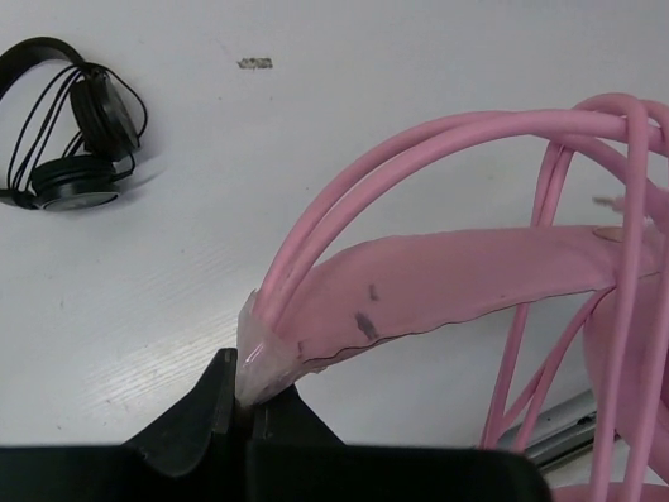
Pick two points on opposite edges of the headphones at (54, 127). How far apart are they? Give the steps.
Real size ≈ 13.3 cm
Opposite edges: (15, 205), (87, 62)
Apparent size = √((87 - 15)² + (205 - 62)²) = 160 px
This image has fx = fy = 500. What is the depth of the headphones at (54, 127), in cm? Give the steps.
Distance from the camera = focal length · real size / apparent size = 500 · 13.3 / 160 = 41.6 cm
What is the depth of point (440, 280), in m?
0.12
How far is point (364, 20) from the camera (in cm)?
43.9
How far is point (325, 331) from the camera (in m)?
0.11
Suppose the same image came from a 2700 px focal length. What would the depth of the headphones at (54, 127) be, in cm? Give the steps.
Distance from the camera = focal length · real size / apparent size = 2700 · 13.3 / 160 = 224.4 cm
